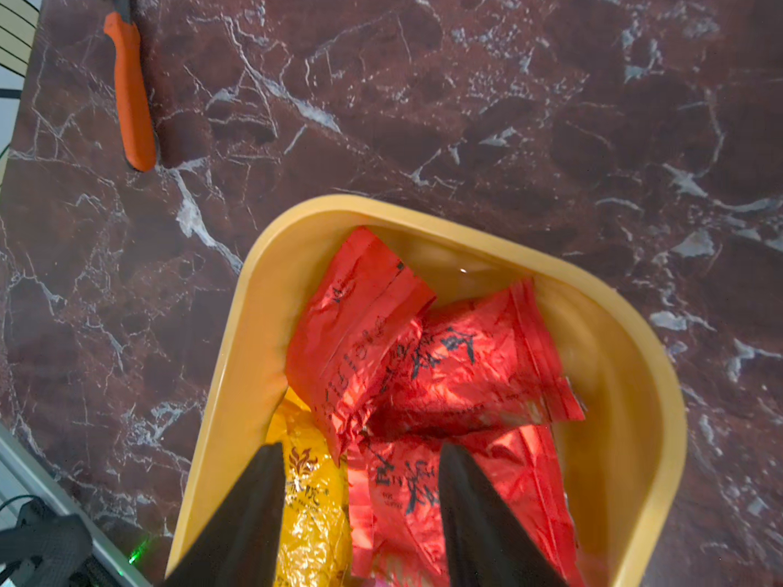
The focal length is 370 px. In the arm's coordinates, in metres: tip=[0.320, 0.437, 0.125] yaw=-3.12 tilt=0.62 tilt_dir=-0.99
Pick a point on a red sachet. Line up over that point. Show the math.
Red sachet: at (366, 301)
Going straight down, the gripper lands at: (420, 383)
Error right in the picture ≈ -0.021 m
Error up in the picture ≈ 0.033 m
Picture right, in the arm's axes = (cos(yaw), sin(yaw)) = (cos(-3.12), sin(-3.12)) = (-1.000, -0.022)
Picture up, in the arm's axes = (-sin(yaw), cos(yaw)) = (0.022, -1.000)
Move = error right × picture right + error up × picture up = -0.021 × (-1.000, -0.022) + 0.033 × (0.022, -1.000) = (0.022, -0.033) m
Target = tip + move = (0.320, 0.437) + (0.022, -0.033) = (0.342, 0.404) m
Length of the move = √(0.022² + (-0.033)²) = 0.040 m
Lined up before the move (within 0.02 m)? 0.040 ≥ 0.02, so no
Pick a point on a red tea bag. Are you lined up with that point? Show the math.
Red tea bag: at (513, 455)
Going straight down, the gripper lands at: (420, 383)
Error right in the picture ≈ 0.038 m
Error up in the picture ≈ -0.015 m
Picture right, in the arm's axes = (cos(yaw), sin(yaw)) = (cos(-3.12), sin(-3.12)) = (-1.000, -0.022)
Picture up, in the arm's axes = (-sin(yaw), cos(yaw)) = (0.022, -1.000)
Move = error right × picture right + error up × picture up = 0.038 × (-1.000, -0.022) + (-0.015) × (0.022, -1.000) = (-0.038, 0.014) m
Target = tip + move = (0.320, 0.437) + (-0.038, 0.014) = (0.282, 0.451) m
Length of the move = √((-0.038)² + 0.014²) = 0.040 m
Lined up (within 0.02 m)? 0.040 ≥ 0.02, so no
